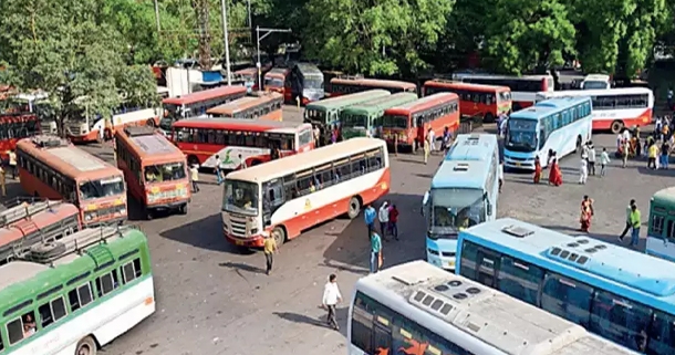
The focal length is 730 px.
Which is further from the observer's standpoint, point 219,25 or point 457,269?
point 219,25

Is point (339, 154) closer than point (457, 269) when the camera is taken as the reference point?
No

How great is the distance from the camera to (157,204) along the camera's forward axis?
23.6m

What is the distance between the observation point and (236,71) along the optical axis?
5618cm

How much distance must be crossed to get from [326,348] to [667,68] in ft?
127

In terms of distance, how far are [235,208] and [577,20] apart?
30.3 metres

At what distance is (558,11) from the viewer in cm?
4277

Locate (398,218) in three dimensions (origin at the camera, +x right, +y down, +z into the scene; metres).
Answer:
(1.97, 1.31, 23.23)

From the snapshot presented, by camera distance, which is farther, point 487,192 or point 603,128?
point 603,128

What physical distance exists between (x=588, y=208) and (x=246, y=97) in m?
22.6

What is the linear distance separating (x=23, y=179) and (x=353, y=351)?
19.9 m

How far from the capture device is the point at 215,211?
81.5 ft

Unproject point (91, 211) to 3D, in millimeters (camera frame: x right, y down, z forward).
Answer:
(-7246, 1015, 21810)

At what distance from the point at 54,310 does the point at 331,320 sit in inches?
213

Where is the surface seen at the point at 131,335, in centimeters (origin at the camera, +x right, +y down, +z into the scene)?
(-437, 336, 1559)

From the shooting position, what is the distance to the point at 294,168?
20834 mm

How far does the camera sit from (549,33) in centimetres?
4225

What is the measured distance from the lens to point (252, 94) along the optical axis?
41629mm

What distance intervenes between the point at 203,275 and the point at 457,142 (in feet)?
29.6

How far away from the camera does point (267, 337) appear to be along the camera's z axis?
15122mm

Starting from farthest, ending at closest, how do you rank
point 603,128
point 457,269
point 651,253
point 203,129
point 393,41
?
point 393,41, point 603,128, point 203,129, point 651,253, point 457,269

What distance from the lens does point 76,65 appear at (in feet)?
104

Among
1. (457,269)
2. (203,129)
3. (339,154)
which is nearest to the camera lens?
(457,269)
